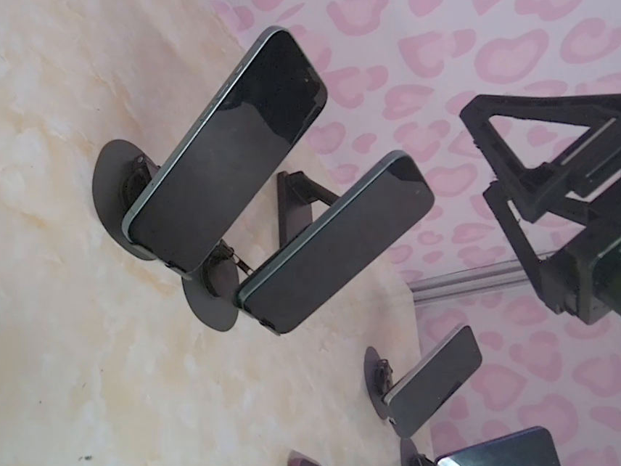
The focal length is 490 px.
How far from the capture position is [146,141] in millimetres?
370

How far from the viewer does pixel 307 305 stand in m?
0.392

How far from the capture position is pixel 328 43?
644 mm

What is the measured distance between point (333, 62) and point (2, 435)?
574 millimetres

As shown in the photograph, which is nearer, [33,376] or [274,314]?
[33,376]

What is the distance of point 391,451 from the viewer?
0.684 metres

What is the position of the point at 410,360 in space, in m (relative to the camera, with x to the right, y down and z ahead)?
(0.146, 0.192, 0.871)

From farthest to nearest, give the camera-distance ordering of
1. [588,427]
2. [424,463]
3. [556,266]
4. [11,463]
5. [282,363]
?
[588,427] > [424,463] > [282,363] > [556,266] > [11,463]

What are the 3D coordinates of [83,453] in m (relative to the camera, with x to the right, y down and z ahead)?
(-0.122, 0.114, 0.243)

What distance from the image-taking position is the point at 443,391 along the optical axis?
0.691 m

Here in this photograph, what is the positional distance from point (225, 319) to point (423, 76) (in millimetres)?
434

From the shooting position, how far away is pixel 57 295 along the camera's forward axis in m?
0.252

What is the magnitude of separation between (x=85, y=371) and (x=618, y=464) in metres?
0.801

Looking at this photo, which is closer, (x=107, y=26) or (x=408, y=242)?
(x=107, y=26)

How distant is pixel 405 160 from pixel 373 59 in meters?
0.357

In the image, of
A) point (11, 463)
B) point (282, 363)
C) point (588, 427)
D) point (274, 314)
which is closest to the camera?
point (11, 463)

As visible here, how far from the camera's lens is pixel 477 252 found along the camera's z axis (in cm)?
97.3

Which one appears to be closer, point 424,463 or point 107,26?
point 107,26

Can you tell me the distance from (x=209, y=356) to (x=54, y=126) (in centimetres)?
19.9

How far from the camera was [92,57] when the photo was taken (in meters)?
0.334

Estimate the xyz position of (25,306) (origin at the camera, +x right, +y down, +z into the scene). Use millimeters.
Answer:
(-151, 37, 231)

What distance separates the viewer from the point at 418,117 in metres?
0.745

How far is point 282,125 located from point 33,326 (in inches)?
7.45
